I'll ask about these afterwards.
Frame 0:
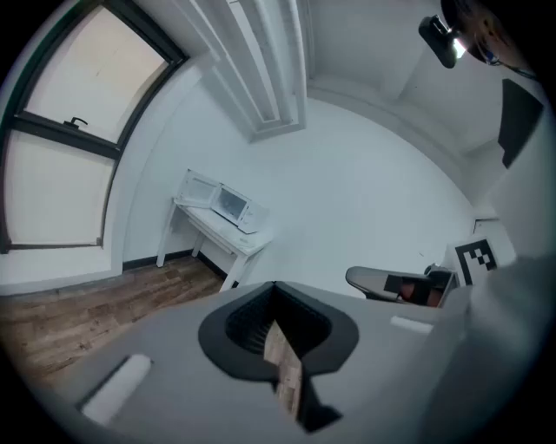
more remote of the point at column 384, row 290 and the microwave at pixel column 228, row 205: microwave at pixel column 228, row 205
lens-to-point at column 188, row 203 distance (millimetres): 820
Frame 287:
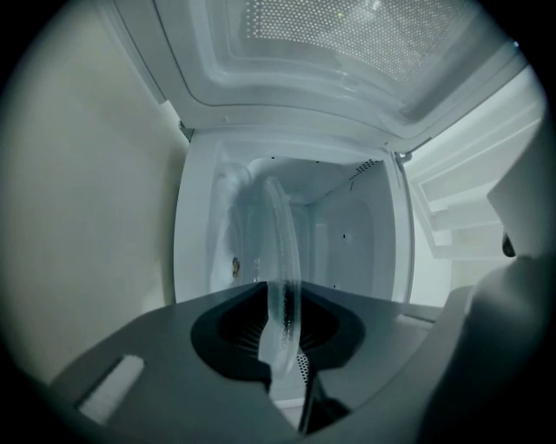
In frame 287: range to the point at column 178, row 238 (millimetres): 88
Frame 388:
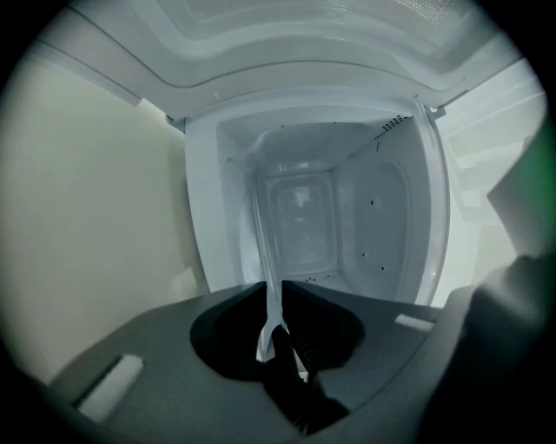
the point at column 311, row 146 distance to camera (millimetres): 195
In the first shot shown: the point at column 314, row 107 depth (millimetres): 1264
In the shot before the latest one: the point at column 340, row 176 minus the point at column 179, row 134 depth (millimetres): 81
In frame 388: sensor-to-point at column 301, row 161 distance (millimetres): 269
